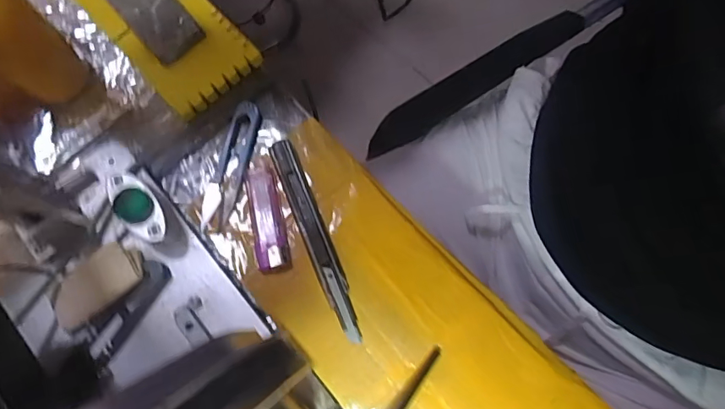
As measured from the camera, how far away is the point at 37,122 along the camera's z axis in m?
0.387

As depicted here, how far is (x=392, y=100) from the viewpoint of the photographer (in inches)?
55.55

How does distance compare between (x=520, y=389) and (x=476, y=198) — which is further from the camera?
(x=476, y=198)

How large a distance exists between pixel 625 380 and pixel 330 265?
1.124 ft

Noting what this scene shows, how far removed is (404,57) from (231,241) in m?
1.163

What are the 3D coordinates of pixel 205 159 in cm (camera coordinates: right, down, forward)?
(-12.2, -3.5, 37.2)

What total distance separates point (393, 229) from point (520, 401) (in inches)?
5.72

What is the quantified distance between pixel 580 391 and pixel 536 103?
0.298 metres

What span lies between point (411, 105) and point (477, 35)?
38.36 inches

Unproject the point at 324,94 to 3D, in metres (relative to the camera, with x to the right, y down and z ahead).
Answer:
(-0.109, -0.313, 1.357)

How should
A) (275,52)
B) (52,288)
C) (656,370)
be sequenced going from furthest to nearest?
(275,52), (656,370), (52,288)

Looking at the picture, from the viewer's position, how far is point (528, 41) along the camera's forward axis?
57.7 centimetres

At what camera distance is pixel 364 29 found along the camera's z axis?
1348 mm

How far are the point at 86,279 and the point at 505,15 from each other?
1368 millimetres

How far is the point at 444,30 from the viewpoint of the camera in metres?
1.399

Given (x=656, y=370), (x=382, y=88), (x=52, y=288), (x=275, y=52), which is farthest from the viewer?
(x=382, y=88)

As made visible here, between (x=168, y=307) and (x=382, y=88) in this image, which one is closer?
(x=168, y=307)

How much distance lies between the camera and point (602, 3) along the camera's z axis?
0.589m

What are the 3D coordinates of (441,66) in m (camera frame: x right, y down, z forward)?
(0.234, -0.410, 1.421)

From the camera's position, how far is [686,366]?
0.426 meters

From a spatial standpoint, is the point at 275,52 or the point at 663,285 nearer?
the point at 663,285

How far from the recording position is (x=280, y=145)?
1.203ft

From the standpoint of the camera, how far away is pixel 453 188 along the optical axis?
0.521 m
